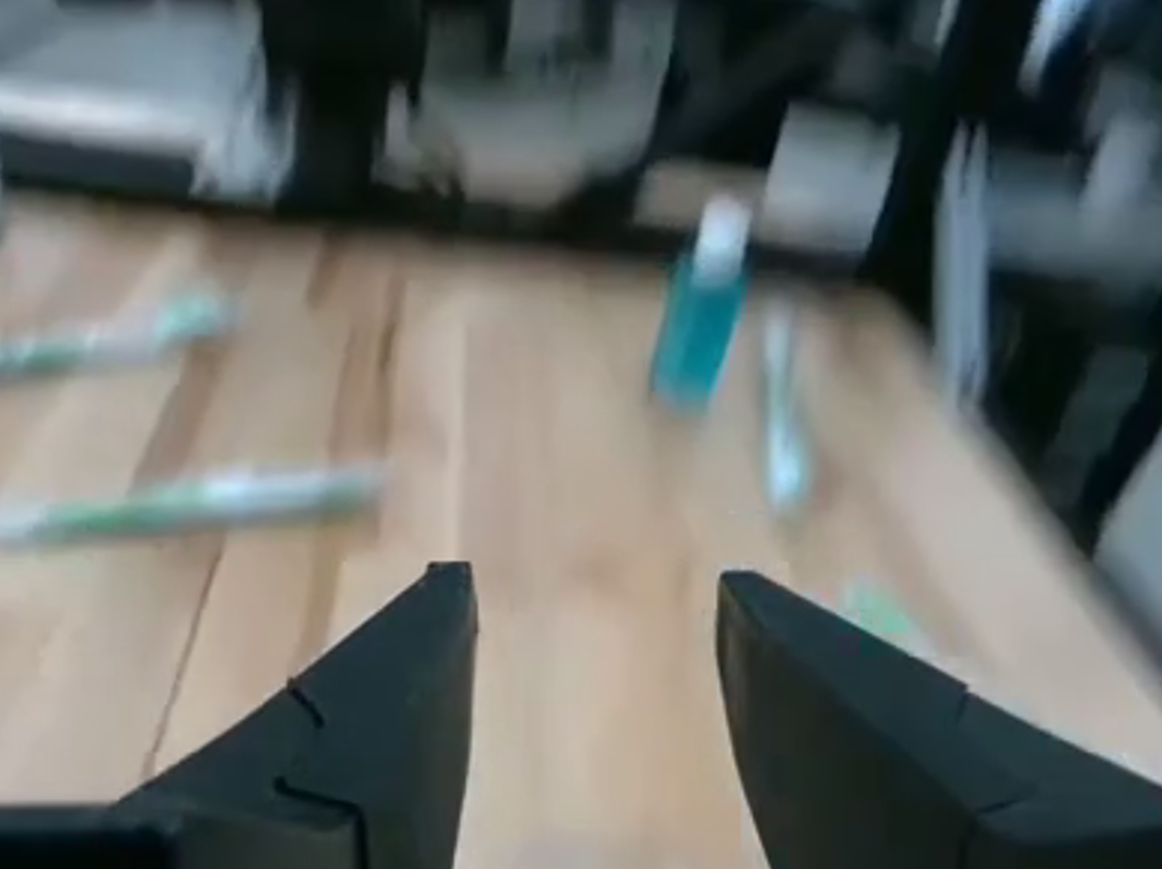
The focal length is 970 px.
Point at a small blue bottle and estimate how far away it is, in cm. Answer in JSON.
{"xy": [712, 270], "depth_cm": 45.5}
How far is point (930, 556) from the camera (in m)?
0.414
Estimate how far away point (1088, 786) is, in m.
0.061
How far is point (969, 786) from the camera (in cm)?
6.1
